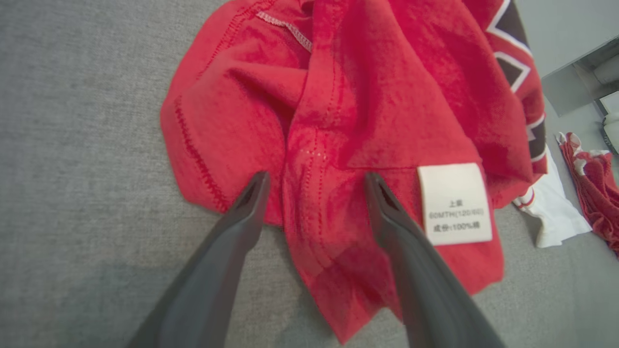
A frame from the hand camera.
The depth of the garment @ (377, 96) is 10.7 centimeters.
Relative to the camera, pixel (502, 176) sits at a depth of 11.8 centimeters.
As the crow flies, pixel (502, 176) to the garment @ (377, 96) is 7.7 centimeters.
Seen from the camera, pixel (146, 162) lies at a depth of 9.5 centimeters.
